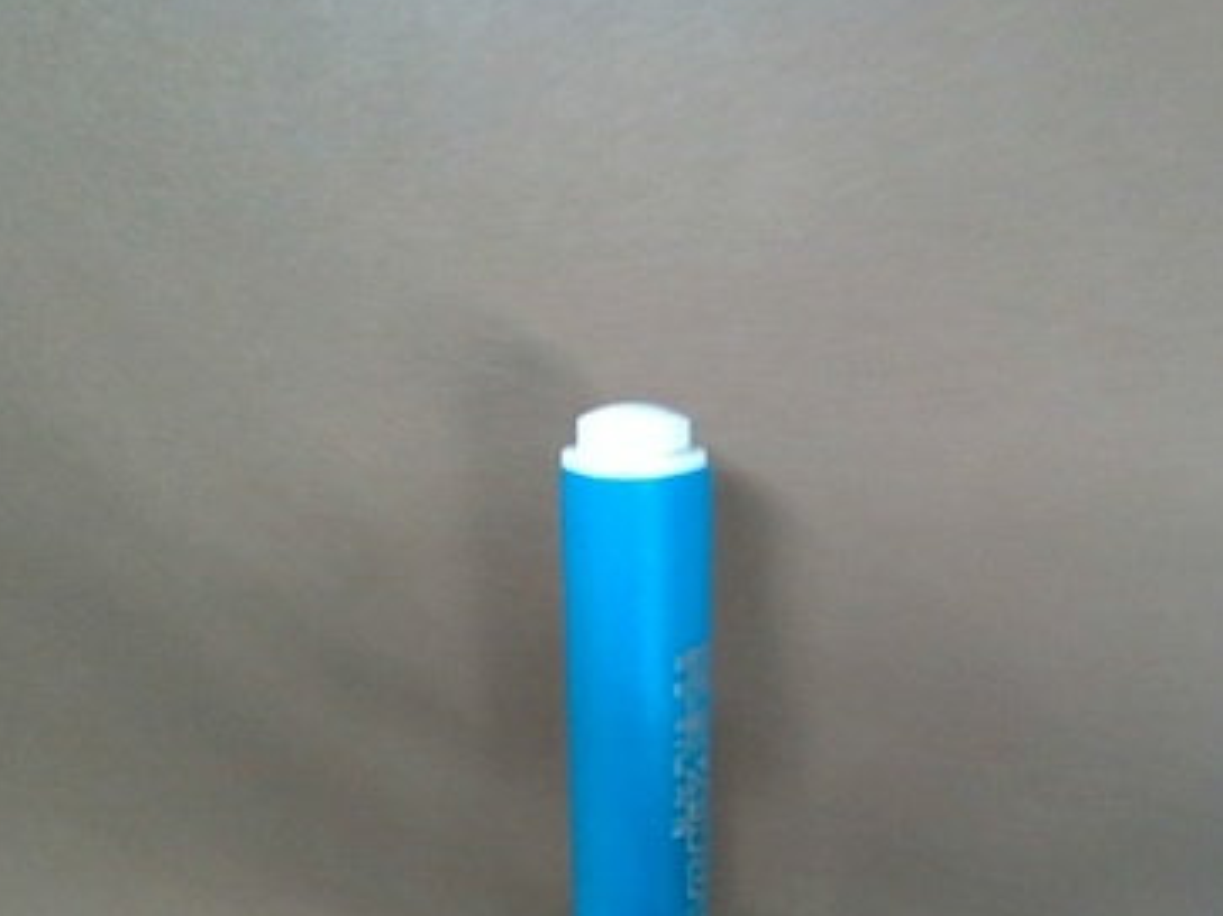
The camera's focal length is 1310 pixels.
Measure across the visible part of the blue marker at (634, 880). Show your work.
Physical size ≈ 1.4 cm
Opposite edges: (574, 880), (705, 880)
Size in the image = 705 - 574 = 131 px
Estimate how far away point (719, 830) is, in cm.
16.8
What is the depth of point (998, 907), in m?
0.169
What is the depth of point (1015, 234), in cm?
15.2
